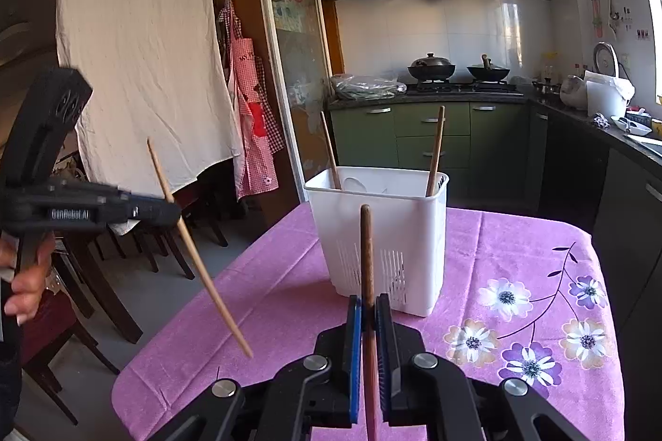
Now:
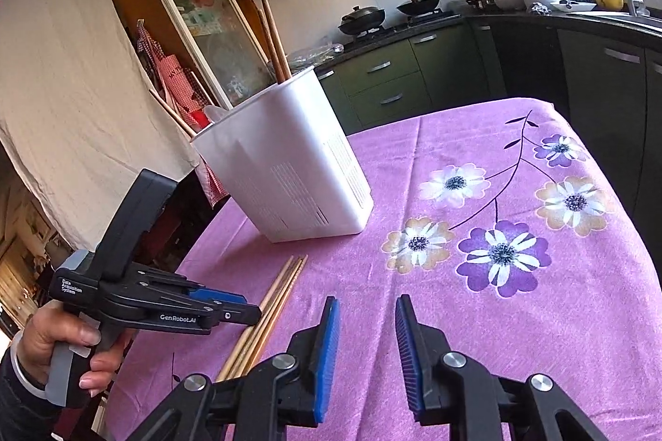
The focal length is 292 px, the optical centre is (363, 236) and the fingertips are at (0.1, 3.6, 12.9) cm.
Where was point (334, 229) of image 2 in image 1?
[406, 308]
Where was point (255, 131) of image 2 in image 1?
[386, 219]
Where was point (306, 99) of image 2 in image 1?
[439, 212]
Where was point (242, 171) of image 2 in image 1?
[350, 238]
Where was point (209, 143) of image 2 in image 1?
[329, 203]
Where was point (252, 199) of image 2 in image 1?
[343, 259]
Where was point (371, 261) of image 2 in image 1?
[434, 346]
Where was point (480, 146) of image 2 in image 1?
[530, 267]
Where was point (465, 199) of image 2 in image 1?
[512, 315]
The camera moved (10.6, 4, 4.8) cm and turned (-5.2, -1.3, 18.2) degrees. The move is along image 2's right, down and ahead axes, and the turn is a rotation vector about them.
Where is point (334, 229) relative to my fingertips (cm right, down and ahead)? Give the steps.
Match in image 1: (406, 308)
Lens distortion: small
Without the rotation = (406, 308) rotated by (5.2, 1.3, -18.2) degrees = (428, 263)
Parallax in x = 428 - 334 = 94 px
Pixels from centre = 428 - 363 = 65 px
Depth = (focal length × move right - pixels from centre × move ahead) / parallax = (292 × 10.6 - 65 × 4.8) / 94 = (3095.2 - 312) / 94 = 2783.2 / 94 = 29.6 cm
Right of the camera = (x - centre x) × depth / focal length = (334 - 363) × 29.6 / 292 = -2.9 cm
Down from the camera = (y - centre y) × depth / focal length = (229 - 236) × 29.6 / 292 = -0.7 cm
Offset = (right, down, depth) - fingertips = (-2.9, -0.7, 29.6) - (0.1, 3.6, 12.9) = (-3.0, -4.3, 16.7) cm
Would the fingertips close on that exact spot? no
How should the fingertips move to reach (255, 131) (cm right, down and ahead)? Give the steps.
Match in image 1: (386, 219)
Lens distortion: too large to triangulate
Estimated depth ≈ 21.9 cm
Right of the camera ≈ -8.9 cm
Down from the camera ≈ -8.7 cm
Offset = (right, down, depth) - fingertips = (-8.9, -8.7, 21.9) - (0.1, 3.6, 12.9) = (-9.0, -12.3, 9.0) cm
Would the fingertips close on that exact spot? no
